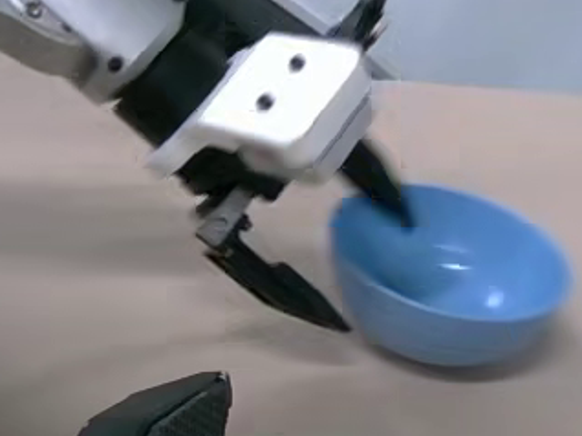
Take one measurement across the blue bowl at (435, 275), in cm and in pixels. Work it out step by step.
True size: about 12.4 cm
Edge pixels: (337, 275), (570, 275)
Size in the image = 570 - 337 = 233 px
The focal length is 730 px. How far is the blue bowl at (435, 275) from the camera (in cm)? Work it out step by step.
Depth = focal length * true size / size in the image = 730 * 12.4 / 233 = 38.8 cm
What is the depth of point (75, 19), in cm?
25.1
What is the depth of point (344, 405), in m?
0.338
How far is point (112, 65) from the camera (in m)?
0.265
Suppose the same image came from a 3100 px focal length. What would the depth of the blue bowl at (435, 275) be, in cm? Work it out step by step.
Depth = focal length * true size / size in the image = 3100 * 12.4 / 233 = 165.0 cm
